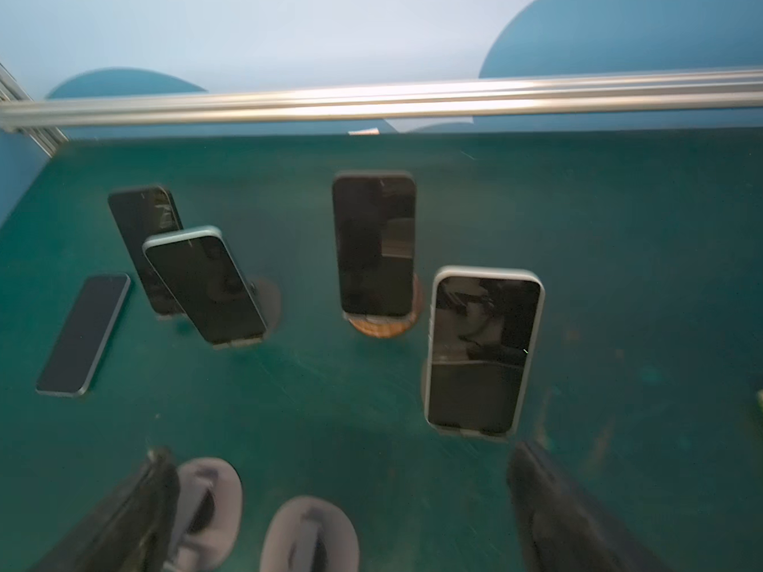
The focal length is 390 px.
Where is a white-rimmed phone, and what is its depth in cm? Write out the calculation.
Position in the image: (486, 303)
Endpoints: (429, 346), (532, 355)
Size in pixels = √((532 - 429)² + (355 - 346)²) = 103 px
Physical size ≈ 7.3 cm
Depth = focal length · physical size / size in pixels = 390 · 7.3 / 103 = 27.6 cm
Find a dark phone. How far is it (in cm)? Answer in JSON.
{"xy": [82, 339], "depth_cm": 47.7}
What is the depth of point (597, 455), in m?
0.333
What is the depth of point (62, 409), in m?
0.438
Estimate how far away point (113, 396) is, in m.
0.436
